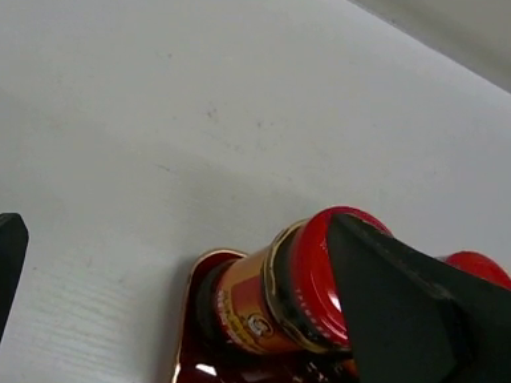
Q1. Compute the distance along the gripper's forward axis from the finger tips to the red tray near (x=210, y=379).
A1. 0.022 meters

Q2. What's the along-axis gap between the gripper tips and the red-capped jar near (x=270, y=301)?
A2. 0.028 meters

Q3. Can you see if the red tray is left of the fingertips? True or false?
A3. false

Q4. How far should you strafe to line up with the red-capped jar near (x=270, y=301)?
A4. right by 0.043 meters

